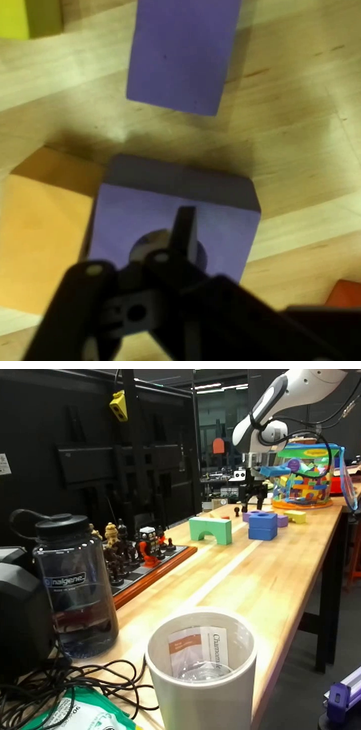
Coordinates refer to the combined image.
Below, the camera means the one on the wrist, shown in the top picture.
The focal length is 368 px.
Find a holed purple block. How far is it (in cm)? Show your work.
Pixel: (149, 208)
Opposite edges: (93, 206), (254, 235)
Size in the image = √((254 − 93)² + (235 − 206)²) = 164 px
Physical size ≈ 7.7 cm
Depth = focal length × physical size / size in the image = 368 × 7.7 / 164 = 17.3 cm
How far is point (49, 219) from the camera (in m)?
0.17
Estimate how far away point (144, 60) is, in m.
0.14
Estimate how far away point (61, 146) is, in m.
0.19
